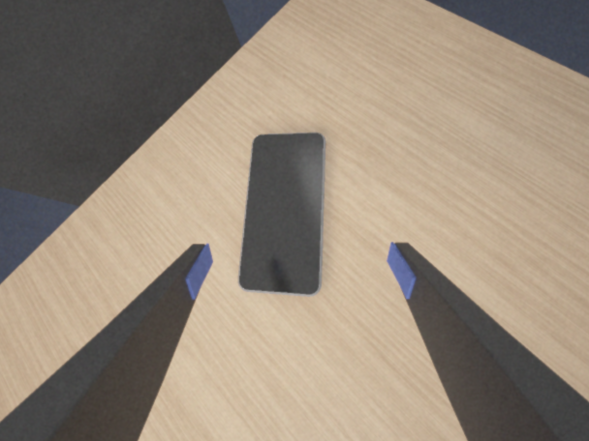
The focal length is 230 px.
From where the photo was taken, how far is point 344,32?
23.8cm

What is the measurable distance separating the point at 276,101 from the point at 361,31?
0.381ft

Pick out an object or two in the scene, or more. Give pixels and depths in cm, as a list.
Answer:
- phone [284,216]: 19.9 cm

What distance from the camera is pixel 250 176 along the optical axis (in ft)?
0.69

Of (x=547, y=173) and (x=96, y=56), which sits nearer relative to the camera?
(x=547, y=173)

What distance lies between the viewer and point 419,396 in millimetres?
166

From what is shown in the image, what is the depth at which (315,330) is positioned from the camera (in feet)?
0.61

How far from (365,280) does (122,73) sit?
0.62 metres

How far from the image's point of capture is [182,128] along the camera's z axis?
0.24 metres

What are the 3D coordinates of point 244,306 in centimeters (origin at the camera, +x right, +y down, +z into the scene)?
(-4.3, 7.3, 19.7)

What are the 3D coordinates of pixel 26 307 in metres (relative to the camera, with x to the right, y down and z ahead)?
(-0.265, 0.086, 0.228)

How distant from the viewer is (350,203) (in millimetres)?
201

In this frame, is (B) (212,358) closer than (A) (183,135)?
Yes

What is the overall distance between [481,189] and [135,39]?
0.64m

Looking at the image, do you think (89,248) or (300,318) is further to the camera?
(89,248)

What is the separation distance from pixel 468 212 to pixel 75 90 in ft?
2.18

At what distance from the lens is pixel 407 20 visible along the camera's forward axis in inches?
9.06

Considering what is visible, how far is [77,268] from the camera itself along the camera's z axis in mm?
229
